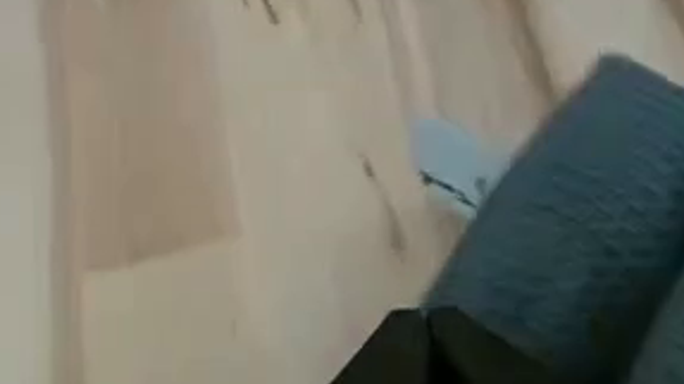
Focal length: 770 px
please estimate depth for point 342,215 I'd say 0.186 metres.
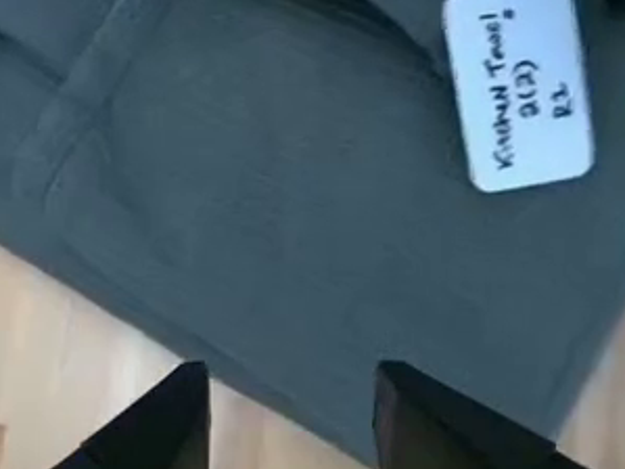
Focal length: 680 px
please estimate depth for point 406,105 I'd say 0.206 metres.
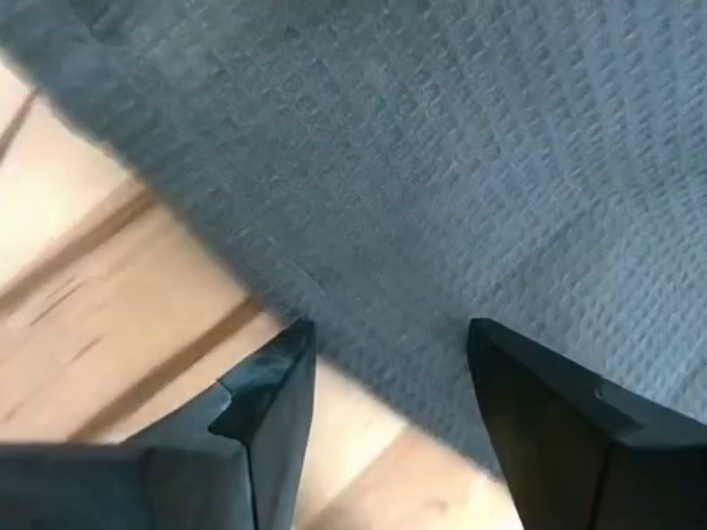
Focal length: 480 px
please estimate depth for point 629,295 I'd say 0.129 metres.
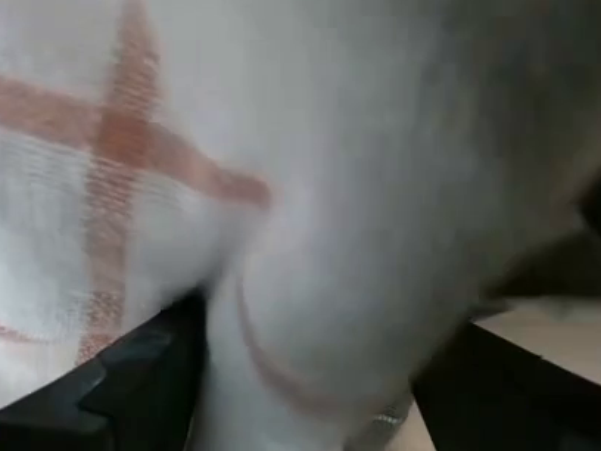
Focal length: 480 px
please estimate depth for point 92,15 I'd say 0.102 metres.
